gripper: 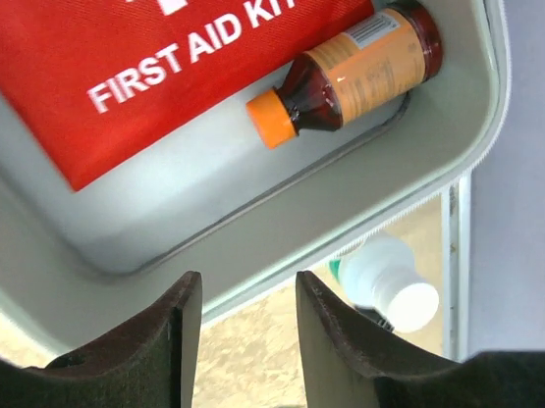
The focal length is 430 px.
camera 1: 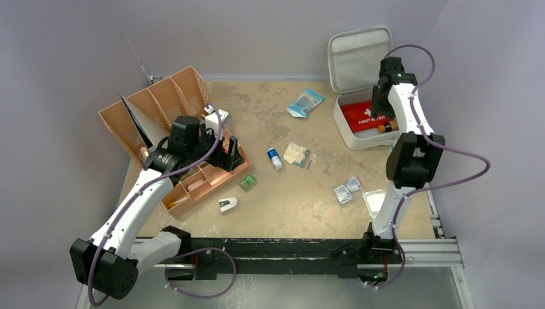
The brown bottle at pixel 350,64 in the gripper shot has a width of 0.042 meters.
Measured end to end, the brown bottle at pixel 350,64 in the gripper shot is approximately 0.103 meters.
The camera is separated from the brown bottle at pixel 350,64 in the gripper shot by 0.209 meters.
